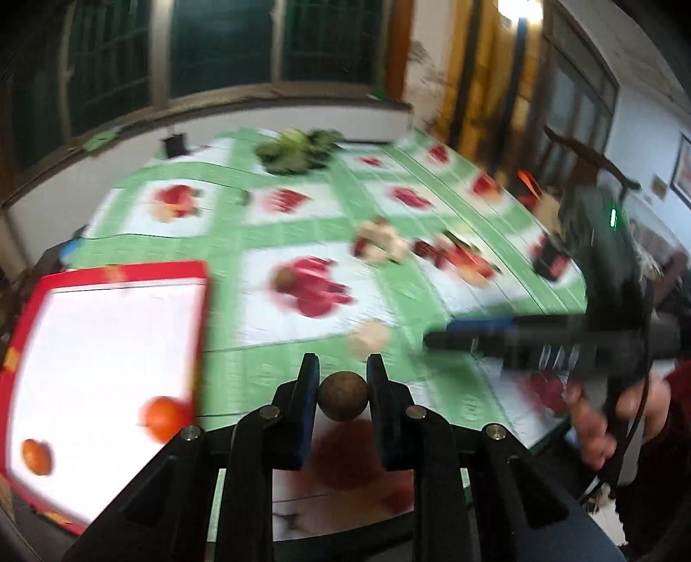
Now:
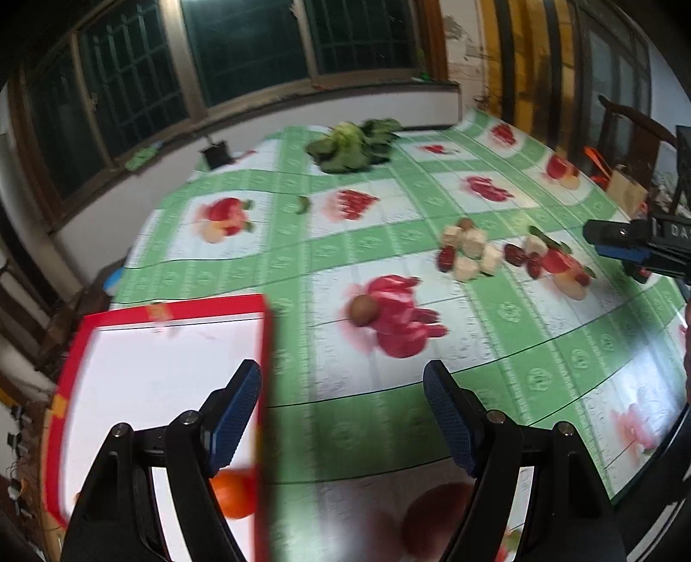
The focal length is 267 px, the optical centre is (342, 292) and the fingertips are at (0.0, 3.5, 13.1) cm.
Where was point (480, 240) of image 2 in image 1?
[393, 235]
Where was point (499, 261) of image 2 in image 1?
[407, 252]
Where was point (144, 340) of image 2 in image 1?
[97, 299]
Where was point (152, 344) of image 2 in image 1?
[104, 302]
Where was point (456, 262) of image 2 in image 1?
[369, 250]
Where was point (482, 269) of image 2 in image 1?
[391, 257]
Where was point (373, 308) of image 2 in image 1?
[295, 280]
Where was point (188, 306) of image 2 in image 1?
[140, 270]
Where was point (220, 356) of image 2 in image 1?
[164, 312]
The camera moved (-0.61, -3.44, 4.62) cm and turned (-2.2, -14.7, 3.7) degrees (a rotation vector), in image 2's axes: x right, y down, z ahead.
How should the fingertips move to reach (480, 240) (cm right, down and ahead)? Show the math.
In image 1: (393, 235)
Lens distortion: too large to triangulate
Estimated depth ≈ 22.8 cm
Right of the camera ≈ 13.3 cm
Down from the camera ≈ -5.0 cm
From the fingertips = (right, down, depth) − fingertips = (13.3, -5.0, 22.8) − (0.0, 3.5, 13.1) = (13.3, -8.5, 9.7) cm
Would closing now pinch that exact spot? no
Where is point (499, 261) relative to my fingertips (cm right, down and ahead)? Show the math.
In image 1: (407, 252)
Lens distortion: large, but it has little effect on this depth
With the camera's turn undone = (407, 252) rotated by (2.2, 14.7, -3.7) degrees = (483, 230)
Disparity in y = 230 − 261 = -31 px
Pixels from centre = 230 − 292 = -62 px
Depth = (focal length × move down − pixels from centre × move ahead) / disparity = (267 × (-3.44) − (-62) × 4.62) / (-31) = (-918.48 − (-286.44)) / (-31) = -632.04 / (-31) = 20.4 cm
Right of the camera ≈ 13.8 cm
Down from the camera ≈ -2.7 cm
From the fingertips = (right, down, depth) − fingertips = (13.8, -2.7, 20.4) − (0.0, 3.5, 13.1) = (13.8, -6.2, 7.3) cm
Would closing now pinch that exact spot? no
